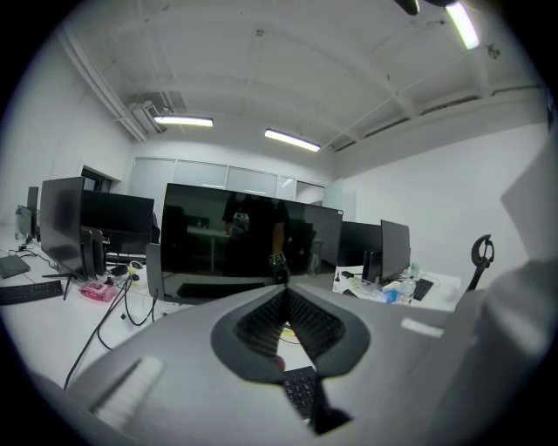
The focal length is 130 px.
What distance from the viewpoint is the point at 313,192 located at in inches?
137.07

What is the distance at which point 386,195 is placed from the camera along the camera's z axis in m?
2.10

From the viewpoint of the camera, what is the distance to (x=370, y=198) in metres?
2.46

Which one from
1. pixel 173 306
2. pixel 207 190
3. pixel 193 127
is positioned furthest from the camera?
pixel 193 127

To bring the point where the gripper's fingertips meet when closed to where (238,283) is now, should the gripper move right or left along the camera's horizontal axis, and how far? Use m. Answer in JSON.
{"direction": "left", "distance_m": 0.140}

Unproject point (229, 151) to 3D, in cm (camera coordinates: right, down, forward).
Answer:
(-115.4, -159.5, 264.8)

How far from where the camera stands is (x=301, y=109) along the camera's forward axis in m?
2.07

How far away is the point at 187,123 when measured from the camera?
1709 mm

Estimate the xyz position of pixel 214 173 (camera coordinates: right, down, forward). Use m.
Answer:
(-1.422, -1.032, 2.566)

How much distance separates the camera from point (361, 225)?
102.7 centimetres

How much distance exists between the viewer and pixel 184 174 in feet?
7.68

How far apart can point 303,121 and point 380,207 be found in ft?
8.35

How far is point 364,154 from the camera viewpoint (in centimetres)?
261.2

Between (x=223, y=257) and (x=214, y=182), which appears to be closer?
(x=223, y=257)

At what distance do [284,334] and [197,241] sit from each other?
42.0cm

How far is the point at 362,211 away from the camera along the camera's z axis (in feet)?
8.58

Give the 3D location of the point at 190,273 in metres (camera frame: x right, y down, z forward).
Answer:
(-0.265, 0.152, 0.326)

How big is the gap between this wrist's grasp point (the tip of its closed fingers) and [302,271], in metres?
0.36

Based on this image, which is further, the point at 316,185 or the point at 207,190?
the point at 316,185

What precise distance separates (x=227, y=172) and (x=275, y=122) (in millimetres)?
1696

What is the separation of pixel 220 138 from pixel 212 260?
126.37 inches

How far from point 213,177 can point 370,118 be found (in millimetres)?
3637

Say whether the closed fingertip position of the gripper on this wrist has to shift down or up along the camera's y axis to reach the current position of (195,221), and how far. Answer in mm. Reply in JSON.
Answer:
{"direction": "up", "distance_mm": 53}

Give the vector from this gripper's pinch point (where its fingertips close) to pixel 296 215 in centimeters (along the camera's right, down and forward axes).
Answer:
(4.6, -7.3, 32.4)

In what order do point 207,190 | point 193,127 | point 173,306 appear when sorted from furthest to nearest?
point 193,127
point 173,306
point 207,190

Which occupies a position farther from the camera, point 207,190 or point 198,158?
point 198,158

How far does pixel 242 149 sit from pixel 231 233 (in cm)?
301.3
